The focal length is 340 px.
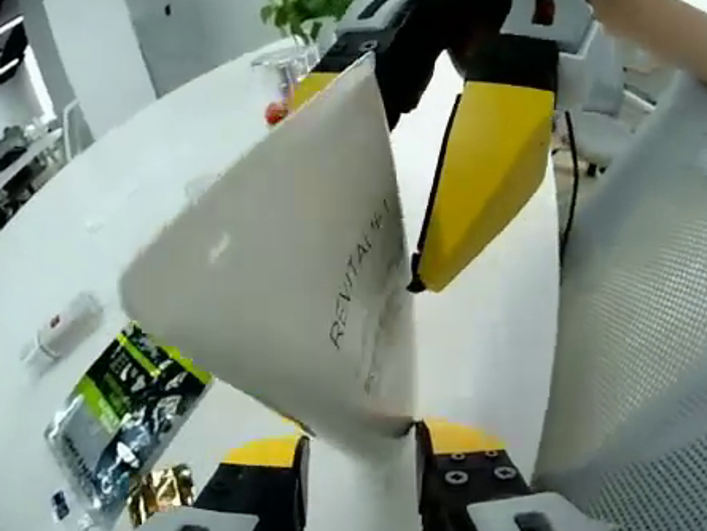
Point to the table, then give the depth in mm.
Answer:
[75, 254], 366 mm

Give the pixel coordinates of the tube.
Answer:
[298,254]

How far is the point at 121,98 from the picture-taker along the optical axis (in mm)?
2005

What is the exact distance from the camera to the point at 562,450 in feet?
0.495

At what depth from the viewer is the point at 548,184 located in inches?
12.67

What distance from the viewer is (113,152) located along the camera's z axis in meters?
0.642

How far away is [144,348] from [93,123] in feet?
8.800

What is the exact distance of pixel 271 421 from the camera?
19.3 centimetres

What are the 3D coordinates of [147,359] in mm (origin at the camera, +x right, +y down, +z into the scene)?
(-169, 76, 232)

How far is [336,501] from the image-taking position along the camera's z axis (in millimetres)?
155

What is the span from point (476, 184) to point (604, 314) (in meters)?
0.181

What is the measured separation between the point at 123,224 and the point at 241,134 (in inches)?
9.70

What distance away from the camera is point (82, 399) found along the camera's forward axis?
0.204m

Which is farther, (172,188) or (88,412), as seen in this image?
(172,188)

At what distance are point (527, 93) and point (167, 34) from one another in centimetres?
358.6

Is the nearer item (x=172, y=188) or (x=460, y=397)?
(x=460, y=397)

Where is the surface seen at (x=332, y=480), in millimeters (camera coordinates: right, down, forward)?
(-12, 122, 164)

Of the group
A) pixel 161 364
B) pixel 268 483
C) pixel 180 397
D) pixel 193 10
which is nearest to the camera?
pixel 268 483

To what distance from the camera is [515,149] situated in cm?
6.3
